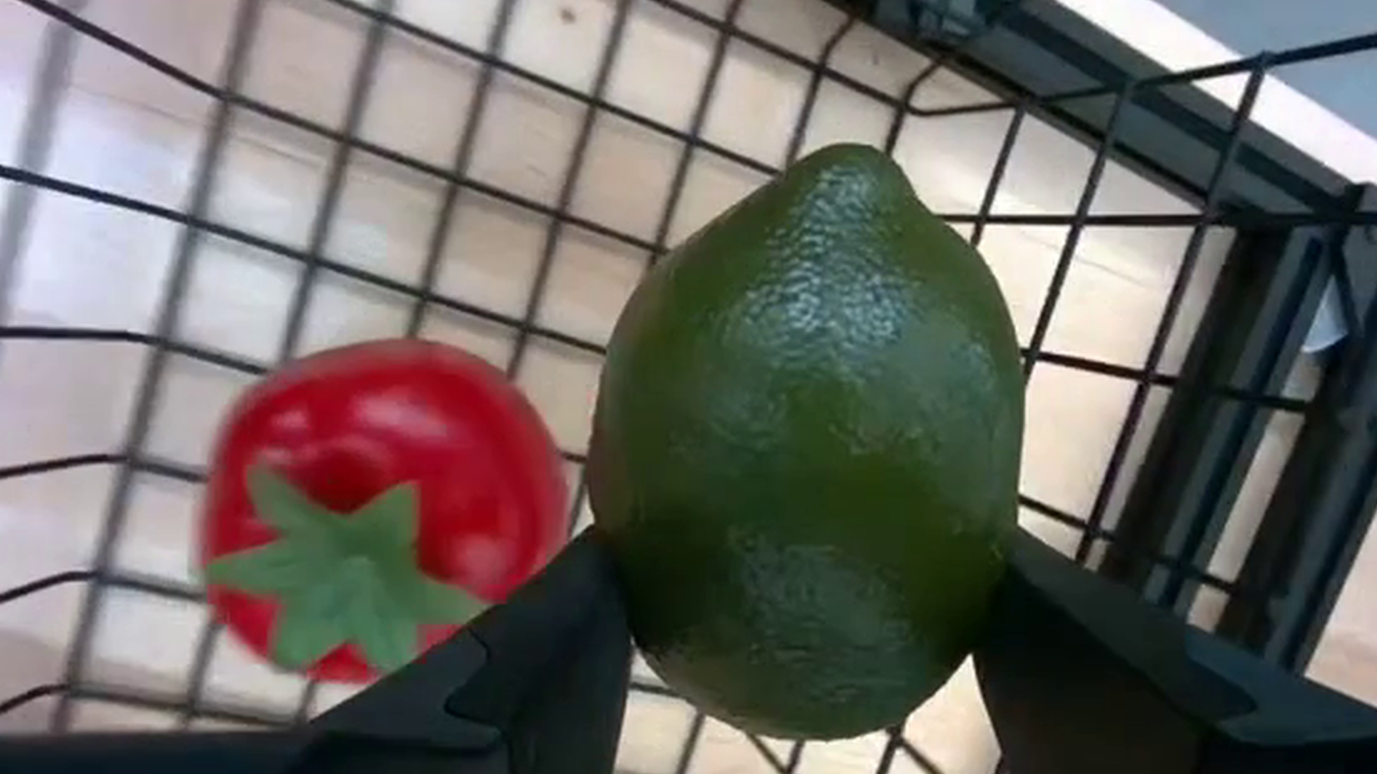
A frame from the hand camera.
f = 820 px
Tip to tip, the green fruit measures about 6.5 centimeters.
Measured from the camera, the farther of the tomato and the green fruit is the tomato.
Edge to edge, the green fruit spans 4.7 centimeters.
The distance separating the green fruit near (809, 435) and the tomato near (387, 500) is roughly 8.4 centimeters.
